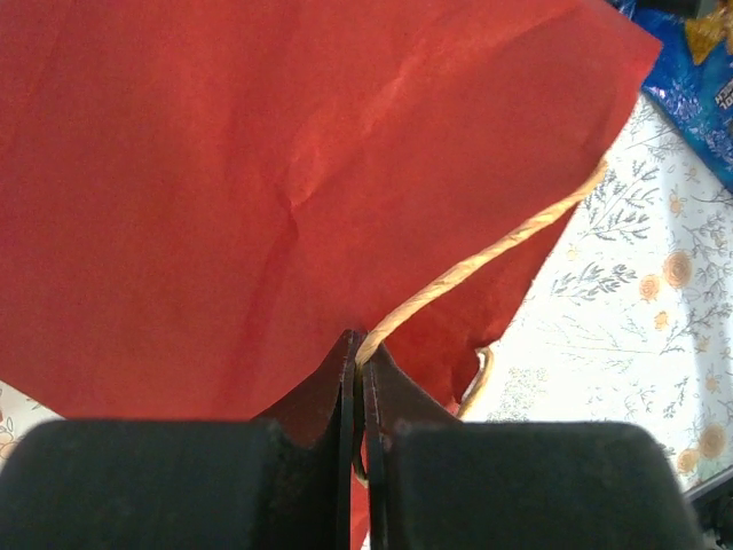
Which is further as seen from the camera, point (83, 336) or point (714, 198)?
point (714, 198)

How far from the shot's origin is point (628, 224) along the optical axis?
0.438 metres

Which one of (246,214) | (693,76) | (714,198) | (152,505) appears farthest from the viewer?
(714,198)

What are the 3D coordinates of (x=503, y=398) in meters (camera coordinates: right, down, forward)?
(0.123, 0.107, 0.409)

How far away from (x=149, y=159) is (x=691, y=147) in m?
0.508

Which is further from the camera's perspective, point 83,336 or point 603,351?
point 603,351

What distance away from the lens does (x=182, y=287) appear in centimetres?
21.7

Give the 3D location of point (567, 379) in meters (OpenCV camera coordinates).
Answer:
(0.192, 0.095, 0.429)

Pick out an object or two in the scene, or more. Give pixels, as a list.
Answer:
- thin pale string handle (493,246)

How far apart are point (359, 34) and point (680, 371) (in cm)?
48.1

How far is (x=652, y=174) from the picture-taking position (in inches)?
17.43

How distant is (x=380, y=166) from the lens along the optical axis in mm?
201

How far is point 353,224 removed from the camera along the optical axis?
7.91 inches

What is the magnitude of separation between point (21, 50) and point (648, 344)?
54.9 cm

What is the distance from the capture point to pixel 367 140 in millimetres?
203

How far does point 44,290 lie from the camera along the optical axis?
0.212 metres

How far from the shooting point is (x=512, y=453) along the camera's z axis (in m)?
0.033

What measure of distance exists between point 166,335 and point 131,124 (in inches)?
4.06
